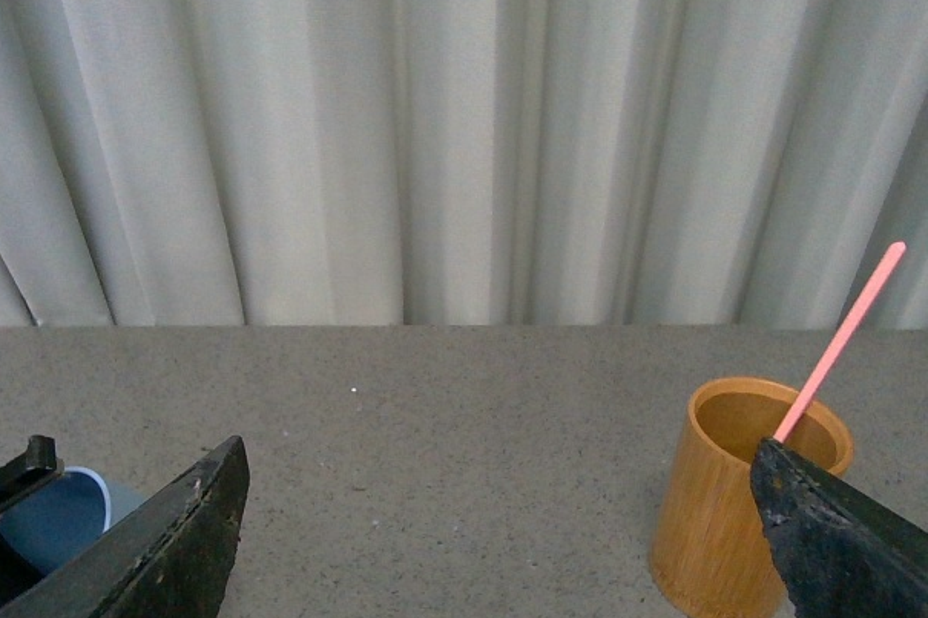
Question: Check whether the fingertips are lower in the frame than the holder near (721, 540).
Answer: no

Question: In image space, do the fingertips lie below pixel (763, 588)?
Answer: no

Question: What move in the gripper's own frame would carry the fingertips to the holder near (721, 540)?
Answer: right by 0.146 m, down by 0.201 m, forward by 0.149 m

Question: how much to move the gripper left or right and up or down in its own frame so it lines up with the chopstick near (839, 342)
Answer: right by 0.212 m, down by 0.109 m

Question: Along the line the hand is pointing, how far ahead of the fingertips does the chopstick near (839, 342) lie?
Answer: 0.205 m

